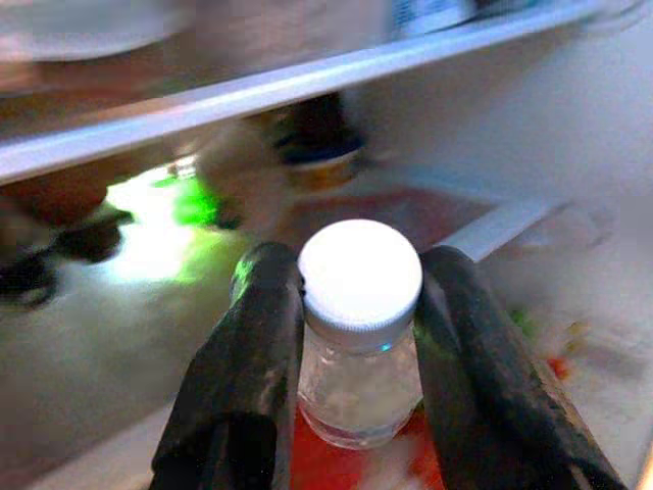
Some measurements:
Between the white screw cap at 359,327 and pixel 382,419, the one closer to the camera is the white screw cap at 359,327.
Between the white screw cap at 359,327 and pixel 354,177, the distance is 16.3 in.
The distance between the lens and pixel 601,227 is 12.9 in.
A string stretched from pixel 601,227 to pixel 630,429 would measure 8.0 in.
